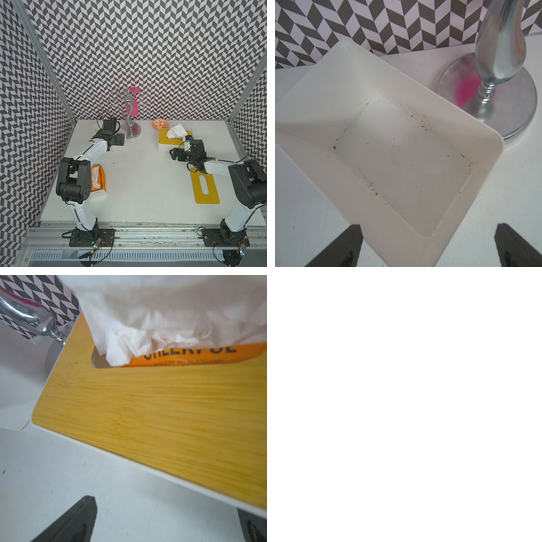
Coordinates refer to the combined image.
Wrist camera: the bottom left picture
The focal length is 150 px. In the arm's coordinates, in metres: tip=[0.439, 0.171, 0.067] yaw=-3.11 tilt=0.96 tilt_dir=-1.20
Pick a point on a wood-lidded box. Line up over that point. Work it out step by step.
Wood-lidded box: at (187, 418)
Spot straight below the gripper: (181, 495)
Offset right in the image ≈ 0.031 m
Offset up in the image ≈ 0.033 m
Image right, in the arm's axes = (cos(yaw), sin(yaw)) = (cos(-3.11), sin(-3.11)) = (-1.000, -0.032)
Image up, in the arm's axes = (-sin(yaw), cos(yaw)) = (0.032, -1.000)
Move = offset right * image right + offset up * image up = 0.031 * (-1.000, -0.032) + 0.033 * (0.032, -1.000) = (-0.030, -0.034) m
New position = tip + move = (0.439, 0.171) + (-0.030, -0.034) = (0.409, 0.137) m
Length of the move = sqrt((-0.030)^2 + (-0.034)^2) = 0.045 m
Lined up before the move (within 0.02 m)? 0.045 >= 0.02, so no
